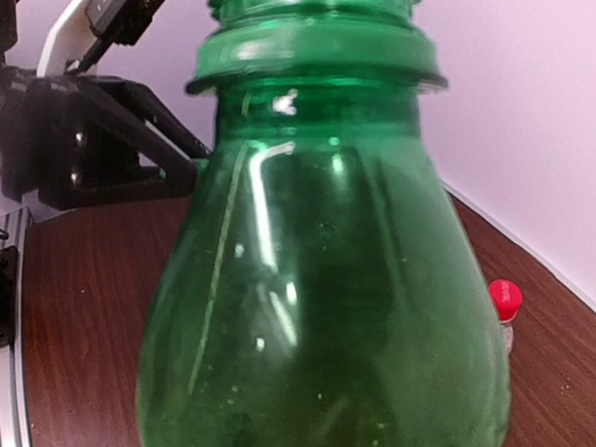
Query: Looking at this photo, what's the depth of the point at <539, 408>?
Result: 331 mm.
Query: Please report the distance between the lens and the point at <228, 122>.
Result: 54 mm.
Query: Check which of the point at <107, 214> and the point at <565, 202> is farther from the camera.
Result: The point at <107, 214>.
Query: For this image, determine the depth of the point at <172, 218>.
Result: 592 mm.
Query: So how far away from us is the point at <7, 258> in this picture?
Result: 501 mm.
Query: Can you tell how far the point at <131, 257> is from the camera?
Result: 524 mm.
